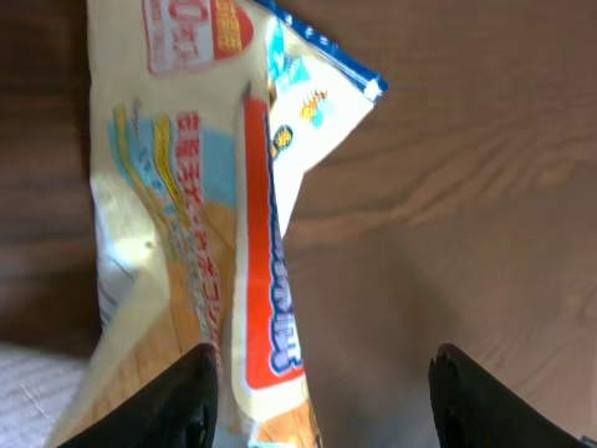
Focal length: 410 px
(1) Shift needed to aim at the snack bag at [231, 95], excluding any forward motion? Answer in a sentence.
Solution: The alignment correction needed for the snack bag at [231, 95] in the end effector's frame is 2.6 centimetres to the left and 5.4 centimetres up.
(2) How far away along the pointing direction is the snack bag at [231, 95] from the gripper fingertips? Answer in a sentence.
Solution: Along where the gripper points, the separation between its tips and the snack bag at [231, 95] is 5.3 centimetres.
